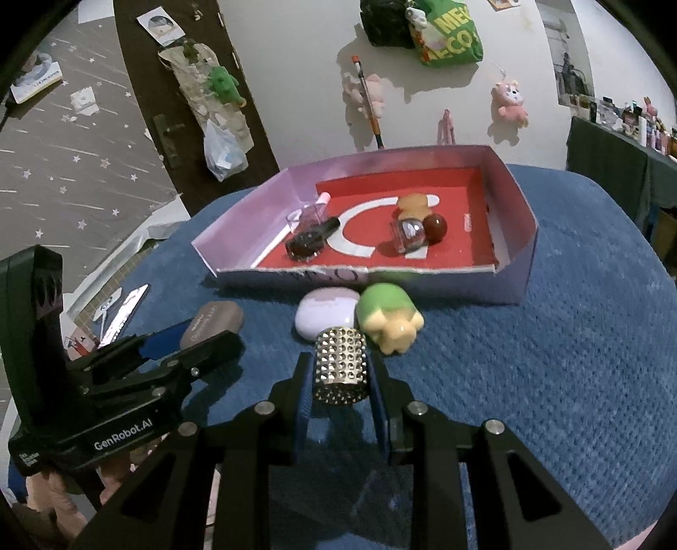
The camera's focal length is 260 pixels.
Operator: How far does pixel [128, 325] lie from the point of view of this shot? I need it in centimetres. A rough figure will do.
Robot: Around 32 cm.
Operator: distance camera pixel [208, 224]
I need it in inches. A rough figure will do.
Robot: Around 21 in.
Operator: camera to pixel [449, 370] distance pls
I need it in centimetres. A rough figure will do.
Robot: Around 15 cm.
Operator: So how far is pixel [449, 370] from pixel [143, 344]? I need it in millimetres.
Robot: Around 215 mm.
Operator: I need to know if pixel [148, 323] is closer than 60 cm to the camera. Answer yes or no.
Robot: Yes.
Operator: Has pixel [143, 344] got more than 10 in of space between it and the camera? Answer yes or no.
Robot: No.
